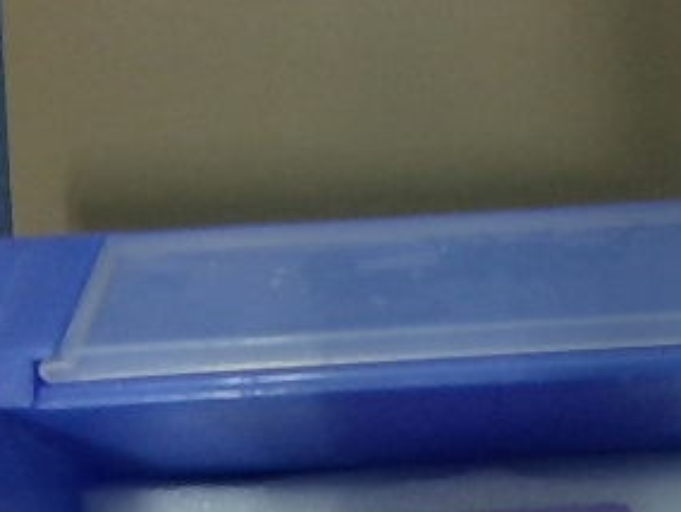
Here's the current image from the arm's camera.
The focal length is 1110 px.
I need to know which of pixel (x=541, y=486) and pixel (x=252, y=159) is farther from the camera.
Pixel (x=252, y=159).
Give the depth of pixel (x=197, y=407) relative to the camera.
Close to 0.197 meters.
Estimate the camera's range to pixel (x=412, y=65).
I'd estimate 0.261 meters.
I wonder if pixel (x=283, y=372) is further away from the camera than pixel (x=622, y=29). (Y/N)
N
How far is pixel (x=342, y=149) from me, looking through this camera?
Close to 0.261 meters.
